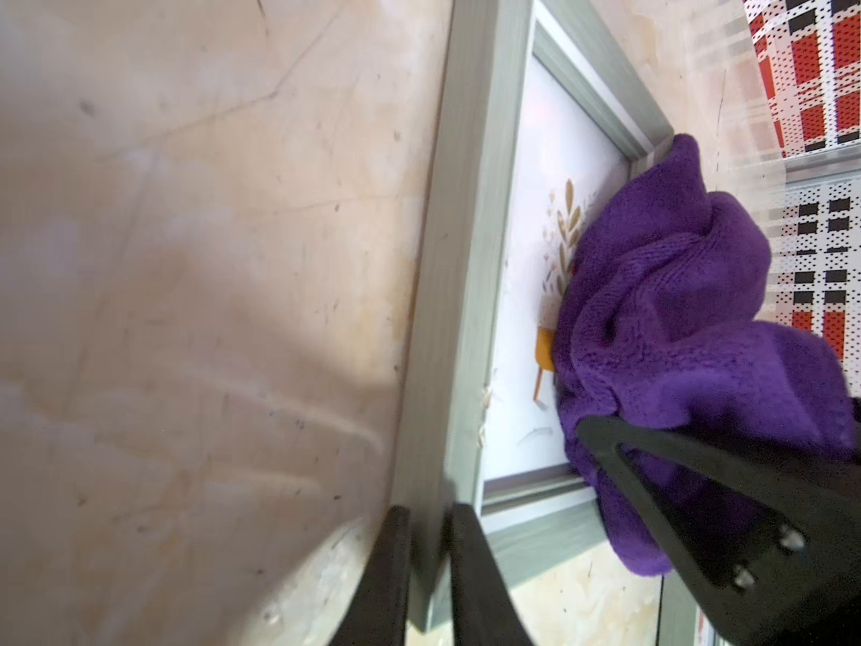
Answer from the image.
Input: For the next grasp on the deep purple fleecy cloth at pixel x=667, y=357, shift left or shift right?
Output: Right
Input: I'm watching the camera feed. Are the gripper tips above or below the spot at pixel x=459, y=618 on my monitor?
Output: Above
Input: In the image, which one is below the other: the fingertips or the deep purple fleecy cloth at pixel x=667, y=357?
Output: The fingertips
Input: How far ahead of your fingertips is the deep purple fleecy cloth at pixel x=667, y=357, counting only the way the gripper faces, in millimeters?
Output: About 37 millimeters
